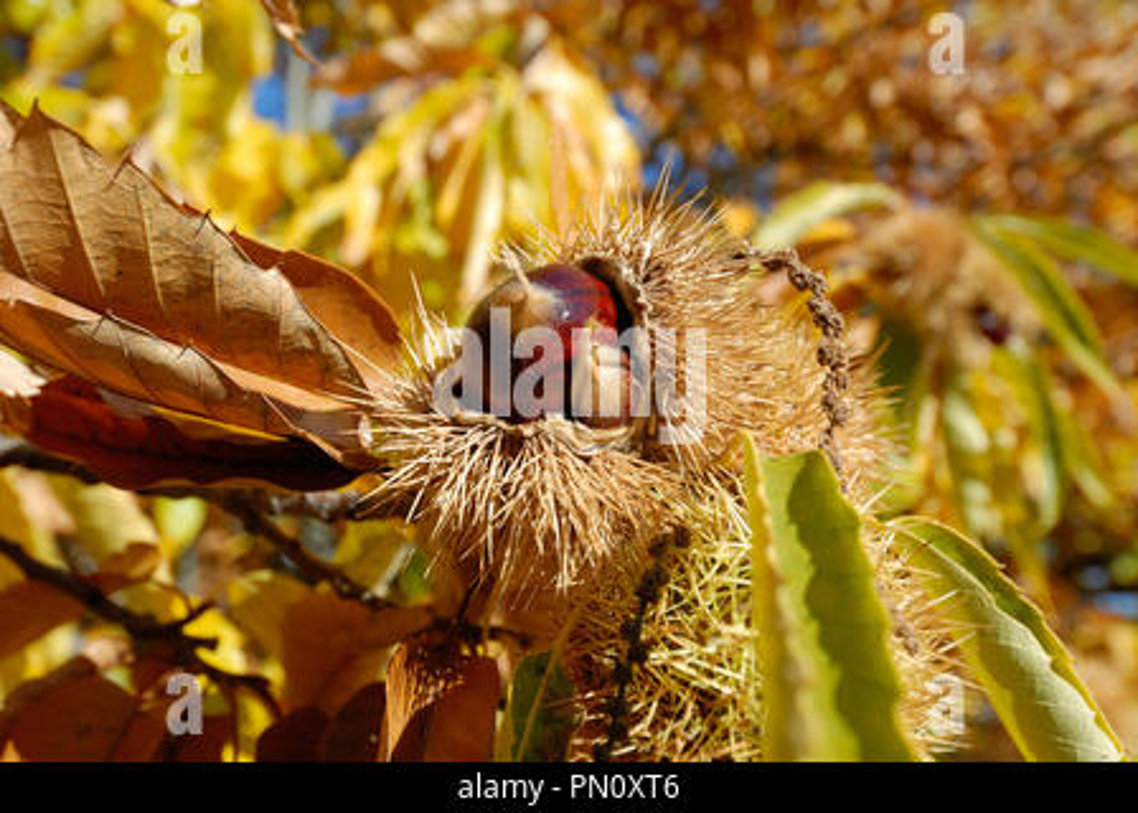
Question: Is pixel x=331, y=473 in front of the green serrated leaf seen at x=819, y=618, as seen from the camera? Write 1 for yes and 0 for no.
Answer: 0

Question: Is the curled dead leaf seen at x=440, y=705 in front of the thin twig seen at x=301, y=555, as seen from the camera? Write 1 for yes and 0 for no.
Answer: 1

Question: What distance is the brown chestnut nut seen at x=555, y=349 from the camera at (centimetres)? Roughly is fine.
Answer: Roughly 22cm.

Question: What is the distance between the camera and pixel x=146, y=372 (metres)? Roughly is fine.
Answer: Roughly 0.21m.

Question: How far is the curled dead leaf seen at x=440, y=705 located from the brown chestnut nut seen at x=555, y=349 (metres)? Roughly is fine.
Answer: Roughly 0.06m.

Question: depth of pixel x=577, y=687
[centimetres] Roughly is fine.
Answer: Roughly 22cm.

